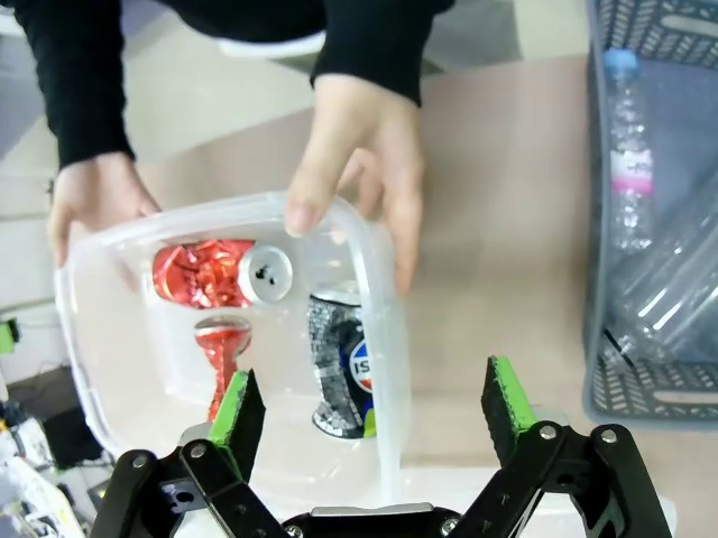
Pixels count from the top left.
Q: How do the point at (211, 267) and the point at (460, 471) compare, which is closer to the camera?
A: point at (211, 267)
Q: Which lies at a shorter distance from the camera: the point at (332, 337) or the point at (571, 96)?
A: point at (332, 337)
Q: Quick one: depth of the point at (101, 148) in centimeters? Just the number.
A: 31
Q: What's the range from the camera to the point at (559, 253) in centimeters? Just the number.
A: 35
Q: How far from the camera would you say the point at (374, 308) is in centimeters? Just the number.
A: 22
